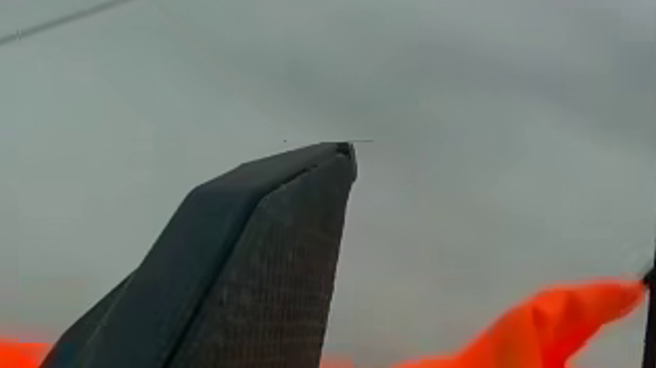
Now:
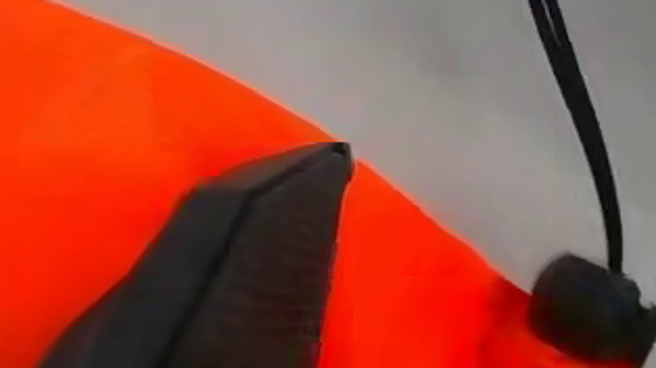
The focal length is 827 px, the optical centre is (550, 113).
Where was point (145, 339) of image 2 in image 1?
on the gripper
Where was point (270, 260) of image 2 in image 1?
on the gripper
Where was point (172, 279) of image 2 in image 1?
on the gripper
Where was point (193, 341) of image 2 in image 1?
on the gripper
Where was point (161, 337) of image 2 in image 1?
on the gripper
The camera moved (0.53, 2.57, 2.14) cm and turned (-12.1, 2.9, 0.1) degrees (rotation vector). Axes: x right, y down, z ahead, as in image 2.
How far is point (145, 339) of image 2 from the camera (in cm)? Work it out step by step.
Match in image 1: it moves with the camera, so can't triangulate
Estimated depth: about 6.1 cm
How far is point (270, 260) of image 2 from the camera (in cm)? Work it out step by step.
Match in image 1: it moves with the camera, so can't triangulate
Estimated depth: about 7.7 cm
